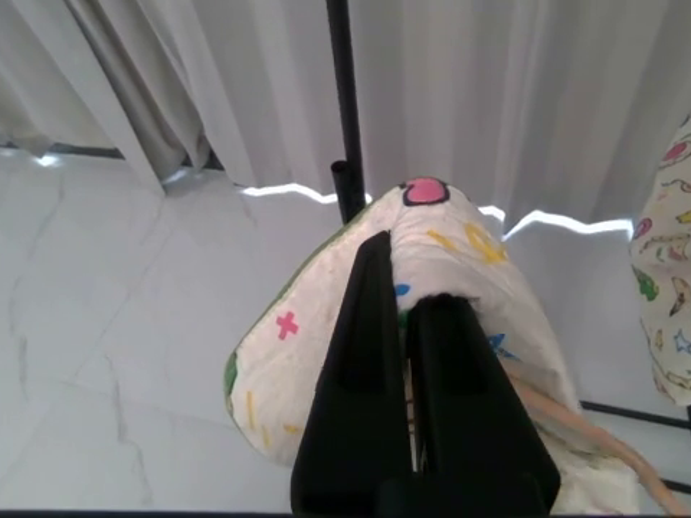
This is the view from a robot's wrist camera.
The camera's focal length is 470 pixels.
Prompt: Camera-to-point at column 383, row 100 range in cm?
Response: about 127.2 centimetres

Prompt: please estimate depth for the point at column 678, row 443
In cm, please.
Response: about 101.9 centimetres

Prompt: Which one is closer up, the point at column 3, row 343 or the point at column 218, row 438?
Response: the point at column 218, row 438

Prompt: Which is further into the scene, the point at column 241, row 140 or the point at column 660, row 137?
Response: the point at column 241, row 140

